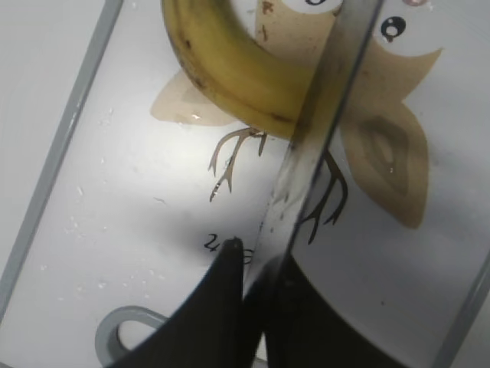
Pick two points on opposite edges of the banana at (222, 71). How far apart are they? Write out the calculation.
True size ≈ 3.3 cm
Endpoints: (204, 94), (250, 38)
Apparent size = √((250 − 204)² + (94 − 38)²) = 72 px
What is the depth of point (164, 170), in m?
0.187
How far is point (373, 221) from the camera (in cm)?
18.5
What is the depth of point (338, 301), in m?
0.190
